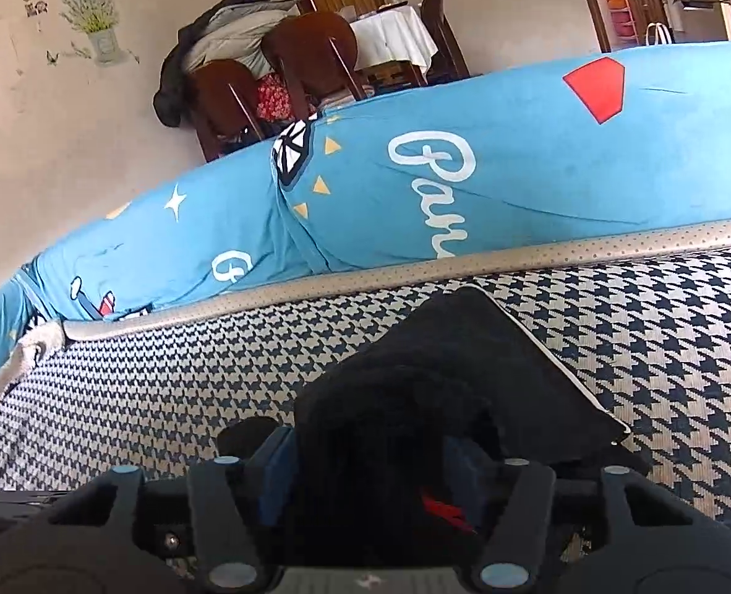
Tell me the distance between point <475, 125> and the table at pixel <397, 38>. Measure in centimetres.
161.9 centimetres
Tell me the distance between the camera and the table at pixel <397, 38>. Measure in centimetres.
173.0 centimetres
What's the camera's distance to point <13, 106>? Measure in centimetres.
112.1 centimetres
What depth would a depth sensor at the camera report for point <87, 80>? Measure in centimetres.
139.8 centimetres
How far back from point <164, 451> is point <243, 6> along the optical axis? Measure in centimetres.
105.3 centimetres
